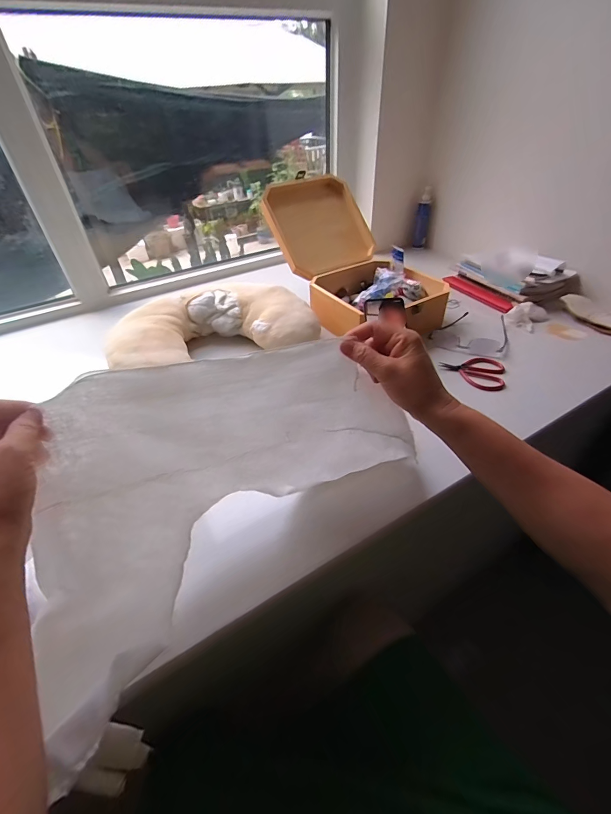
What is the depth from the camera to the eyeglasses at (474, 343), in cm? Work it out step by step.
Edges: (429, 338), (509, 343)
Actual size across the line of sight ≈ 16.7 cm
Apparent size = √((509 − 429)² + (343 − 338)²) = 80 px
Focal length ≈ 360 px
Depth = focal length × actual size / apparent size = 360 × 16.7 / 80 = 75.2 cm
